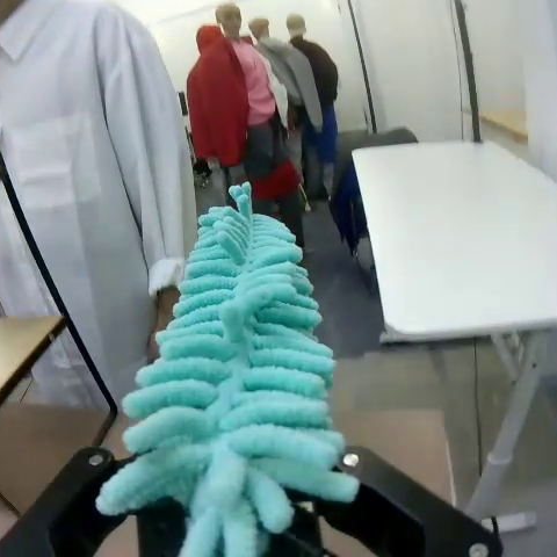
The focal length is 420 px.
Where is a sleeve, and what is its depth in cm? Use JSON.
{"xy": [140, 98], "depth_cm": 57.3}
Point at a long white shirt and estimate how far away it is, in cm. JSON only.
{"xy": [94, 145], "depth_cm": 57.6}
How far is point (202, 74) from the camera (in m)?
1.996
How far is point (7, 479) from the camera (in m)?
0.449
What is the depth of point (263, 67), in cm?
206.6
